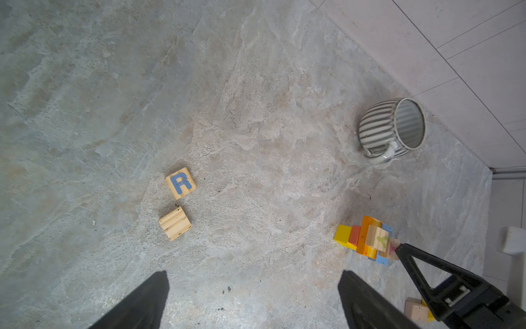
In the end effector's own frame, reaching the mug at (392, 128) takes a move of 23.6cm to the right, 1.6cm up and 24.3cm forward.
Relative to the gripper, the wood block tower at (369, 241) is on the right.
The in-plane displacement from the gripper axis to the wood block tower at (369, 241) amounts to 18.0cm to the right and 12.3cm down.
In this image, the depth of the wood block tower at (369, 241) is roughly 28.1cm.
